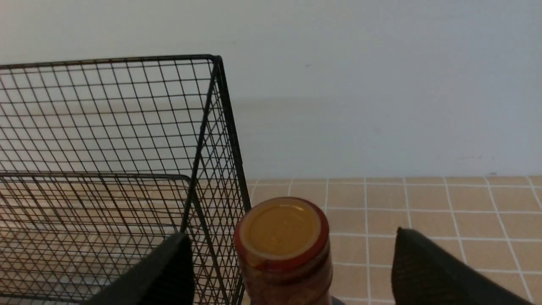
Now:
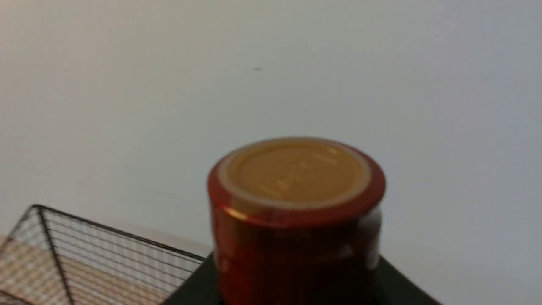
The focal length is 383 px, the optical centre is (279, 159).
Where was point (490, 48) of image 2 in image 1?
out of view
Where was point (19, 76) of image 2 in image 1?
out of view
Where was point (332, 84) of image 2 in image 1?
out of view
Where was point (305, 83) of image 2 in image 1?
out of view
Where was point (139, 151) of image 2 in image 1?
out of view
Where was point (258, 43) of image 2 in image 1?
out of view
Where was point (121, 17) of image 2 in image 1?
out of view
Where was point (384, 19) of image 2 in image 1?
out of view
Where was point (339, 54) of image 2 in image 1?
out of view
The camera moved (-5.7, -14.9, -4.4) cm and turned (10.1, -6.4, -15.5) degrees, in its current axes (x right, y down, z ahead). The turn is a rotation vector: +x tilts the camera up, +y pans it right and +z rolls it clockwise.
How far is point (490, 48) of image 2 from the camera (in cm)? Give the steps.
Match in image 1: out of view, so can't triangulate
Estimated depth ≈ 31.9 cm
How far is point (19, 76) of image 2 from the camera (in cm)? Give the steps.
Match in image 1: out of view, so can't triangulate
Estimated depth ≈ 49.6 cm
